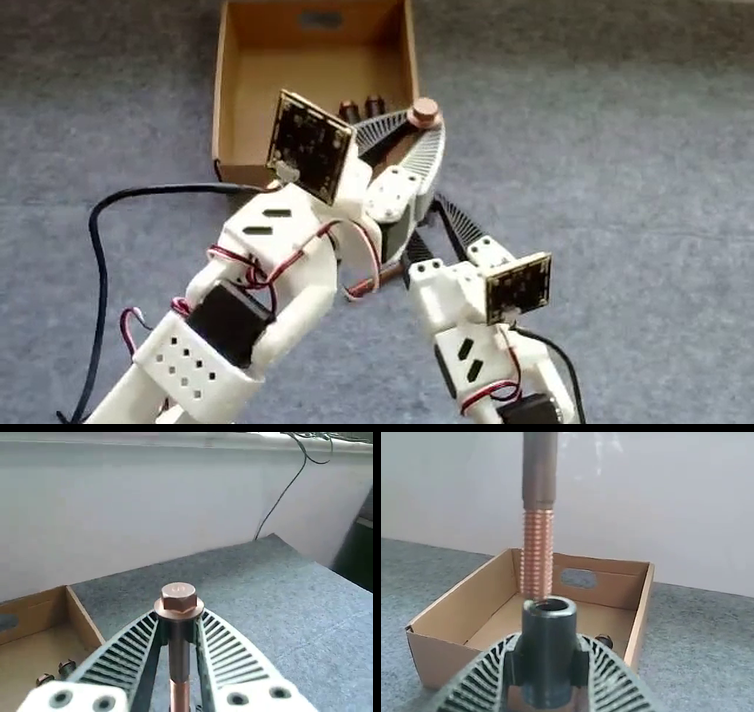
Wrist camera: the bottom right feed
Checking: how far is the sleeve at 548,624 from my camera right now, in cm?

10.6 centimeters

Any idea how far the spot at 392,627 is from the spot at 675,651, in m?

0.318 meters

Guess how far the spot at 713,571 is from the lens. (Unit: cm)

43.3 centimeters

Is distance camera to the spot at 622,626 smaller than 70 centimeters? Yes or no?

yes

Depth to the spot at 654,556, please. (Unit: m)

0.456 meters

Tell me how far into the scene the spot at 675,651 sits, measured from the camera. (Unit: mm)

336 millimeters

